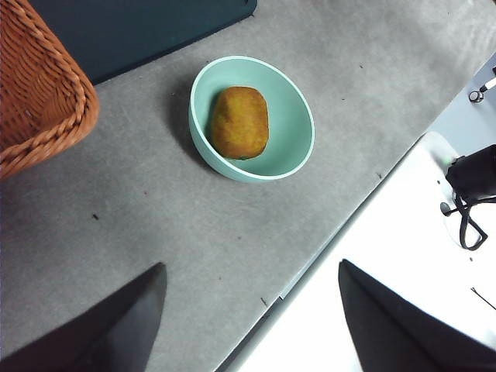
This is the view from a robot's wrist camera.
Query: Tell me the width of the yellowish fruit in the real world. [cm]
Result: 5.4 cm
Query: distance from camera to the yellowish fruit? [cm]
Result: 31.3 cm
